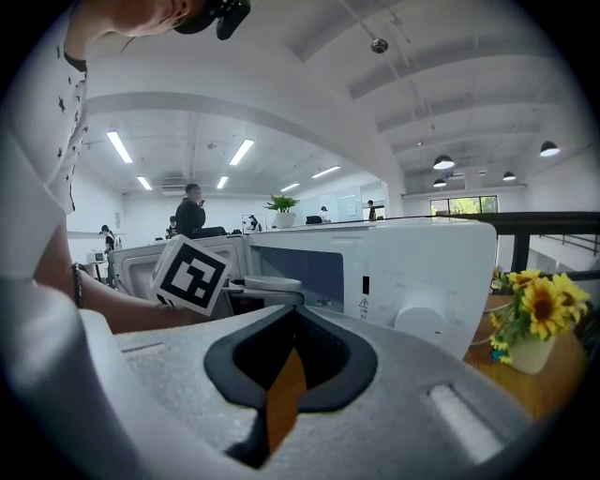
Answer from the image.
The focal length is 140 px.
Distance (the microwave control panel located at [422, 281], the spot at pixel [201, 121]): 380.7 cm.
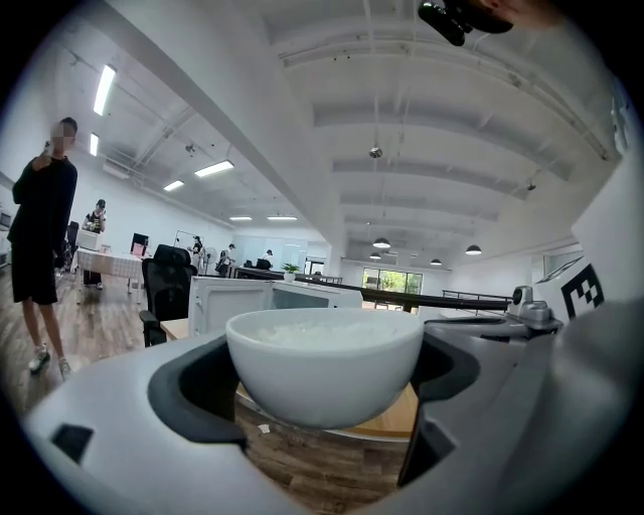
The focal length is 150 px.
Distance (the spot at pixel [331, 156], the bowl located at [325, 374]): 385.6 cm.
